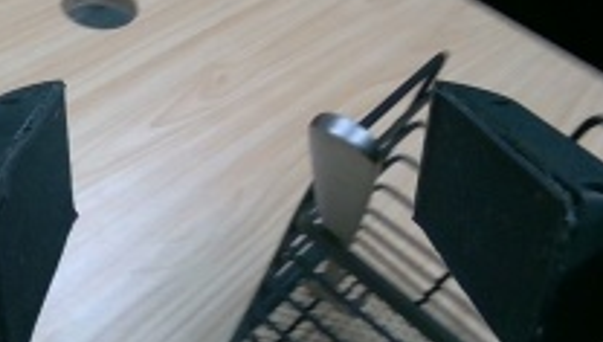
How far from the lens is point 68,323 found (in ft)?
0.856

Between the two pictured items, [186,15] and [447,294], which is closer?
[447,294]

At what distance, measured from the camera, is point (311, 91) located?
40.1 centimetres

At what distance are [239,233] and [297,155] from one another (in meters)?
0.067

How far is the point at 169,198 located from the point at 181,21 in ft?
0.482

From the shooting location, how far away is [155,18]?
405mm

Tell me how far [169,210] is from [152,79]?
0.313ft

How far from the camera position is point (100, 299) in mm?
272

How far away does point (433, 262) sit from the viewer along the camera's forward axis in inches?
13.44

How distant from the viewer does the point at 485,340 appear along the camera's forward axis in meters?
0.321

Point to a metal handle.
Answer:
(343, 175)

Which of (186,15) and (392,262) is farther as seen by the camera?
(186,15)

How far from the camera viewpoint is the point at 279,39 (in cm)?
42.6

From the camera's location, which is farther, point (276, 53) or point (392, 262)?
point (276, 53)

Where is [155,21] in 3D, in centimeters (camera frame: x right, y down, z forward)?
(-9.6, -9.8, 40.2)

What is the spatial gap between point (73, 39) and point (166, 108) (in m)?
0.078

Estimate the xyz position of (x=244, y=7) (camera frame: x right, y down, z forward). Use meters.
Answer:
(-0.041, -0.116, 0.439)

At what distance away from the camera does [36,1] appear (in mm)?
384
